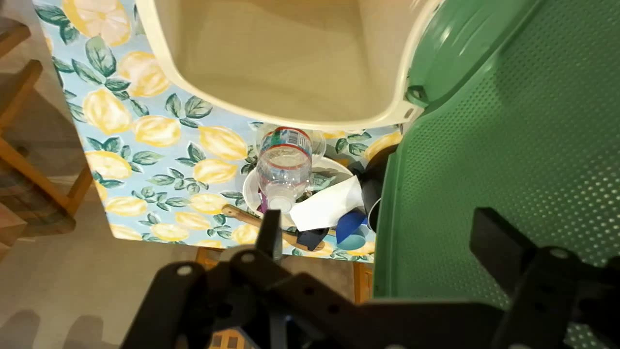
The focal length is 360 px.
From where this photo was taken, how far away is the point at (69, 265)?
1576 mm.
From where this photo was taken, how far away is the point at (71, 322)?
1477 mm.
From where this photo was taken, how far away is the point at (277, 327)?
97 mm.
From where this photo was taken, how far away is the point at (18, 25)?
1228 mm.
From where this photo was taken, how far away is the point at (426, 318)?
90 mm.
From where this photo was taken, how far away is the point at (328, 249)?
901 mm.
